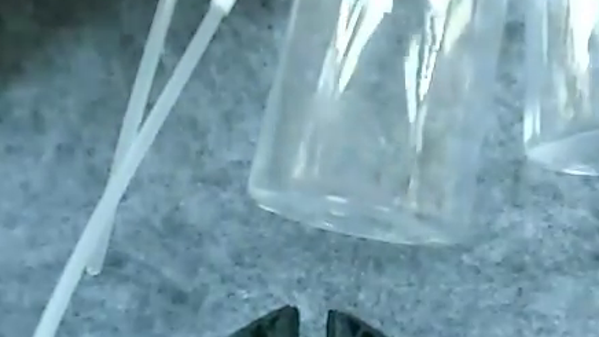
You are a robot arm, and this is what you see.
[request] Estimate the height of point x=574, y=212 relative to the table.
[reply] 0 millimetres.
